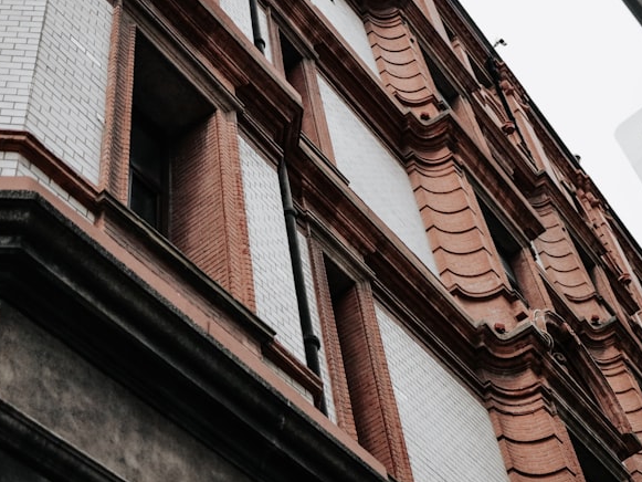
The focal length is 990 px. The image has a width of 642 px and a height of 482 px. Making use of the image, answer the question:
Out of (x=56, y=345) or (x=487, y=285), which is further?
(x=487, y=285)

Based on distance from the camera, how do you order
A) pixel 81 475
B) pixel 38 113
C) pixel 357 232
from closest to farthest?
pixel 81 475
pixel 38 113
pixel 357 232

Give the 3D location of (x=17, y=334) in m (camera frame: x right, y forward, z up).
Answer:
(-1.68, 5.63, -0.52)

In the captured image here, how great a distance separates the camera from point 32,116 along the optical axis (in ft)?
23.7

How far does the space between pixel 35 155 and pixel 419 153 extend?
11.8m

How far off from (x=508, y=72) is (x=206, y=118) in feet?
84.8

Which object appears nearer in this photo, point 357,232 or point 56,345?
point 56,345

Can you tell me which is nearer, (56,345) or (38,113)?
(56,345)

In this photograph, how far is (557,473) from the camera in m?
12.7

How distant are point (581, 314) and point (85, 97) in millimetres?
18243

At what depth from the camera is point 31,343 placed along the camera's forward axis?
5.69 metres

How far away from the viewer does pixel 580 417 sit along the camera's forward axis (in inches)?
577

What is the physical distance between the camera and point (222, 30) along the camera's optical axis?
1030 centimetres

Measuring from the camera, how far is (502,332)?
47.3 ft

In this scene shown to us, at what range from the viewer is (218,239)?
28.2 ft

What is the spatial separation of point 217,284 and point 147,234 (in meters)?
0.66

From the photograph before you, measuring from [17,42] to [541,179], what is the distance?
20.7 metres

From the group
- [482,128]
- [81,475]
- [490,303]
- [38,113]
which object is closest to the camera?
[81,475]

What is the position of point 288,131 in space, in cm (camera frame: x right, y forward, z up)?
(-35, 1103, 122)

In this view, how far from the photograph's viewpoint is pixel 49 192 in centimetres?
621

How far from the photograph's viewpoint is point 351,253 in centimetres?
1251

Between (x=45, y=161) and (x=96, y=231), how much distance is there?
789 millimetres

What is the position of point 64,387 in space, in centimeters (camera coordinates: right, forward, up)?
(-143, 567, -82)
